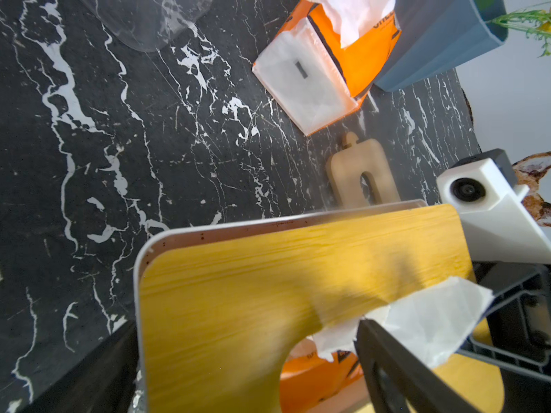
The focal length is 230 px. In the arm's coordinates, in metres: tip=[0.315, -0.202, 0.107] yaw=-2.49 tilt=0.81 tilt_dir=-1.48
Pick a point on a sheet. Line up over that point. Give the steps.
Sheet: at (430, 315)
Going straight down, the gripper lands at: (252, 332)
Gap right in the image ≈ 0.079 m
Gap up in the image ≈ 0.003 m
Image right, in the arm's axes = (cos(yaw), sin(yaw)) = (cos(-2.49), sin(-2.49)) = (-0.795, -0.606)
Image up, in the arm's axes = (-sin(yaw), cos(yaw)) = (0.606, -0.795)
Move = gap right · image right + gap up · image up = 0.079 · (-0.795, -0.606) + 0.003 · (0.606, -0.795) = (-0.061, -0.050) m
Target = tip + move = (0.315, -0.202) + (-0.061, -0.050) = (0.254, -0.252) m
Length of the move = √((-0.061)² + (-0.050)²) = 0.079 m
Already lined up (within 0.02 m)? 0.079 ≥ 0.02, so no
